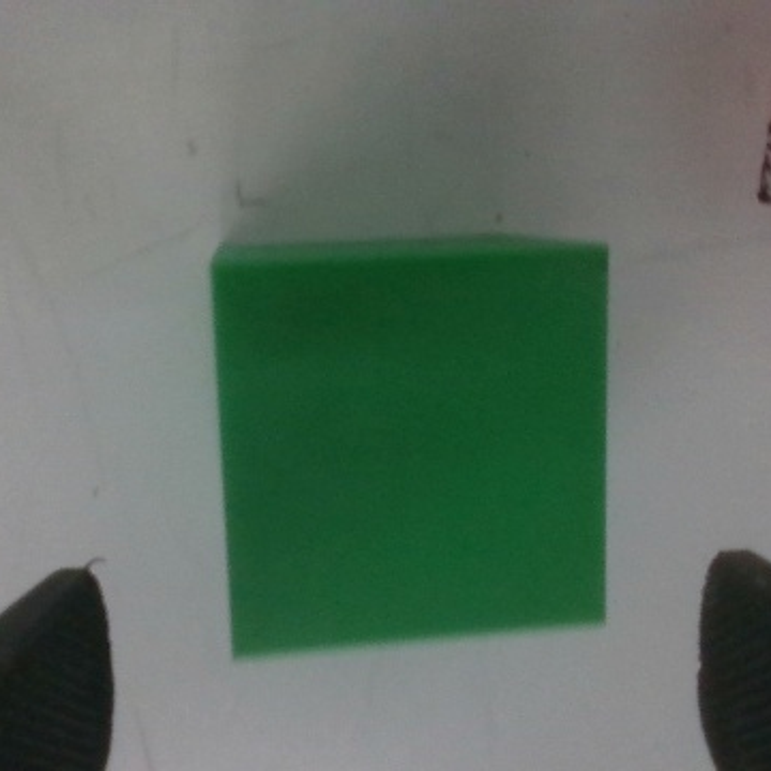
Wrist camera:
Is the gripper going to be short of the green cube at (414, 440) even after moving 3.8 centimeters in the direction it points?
No.
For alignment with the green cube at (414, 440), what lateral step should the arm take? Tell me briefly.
Around 0.2 centimeters right.
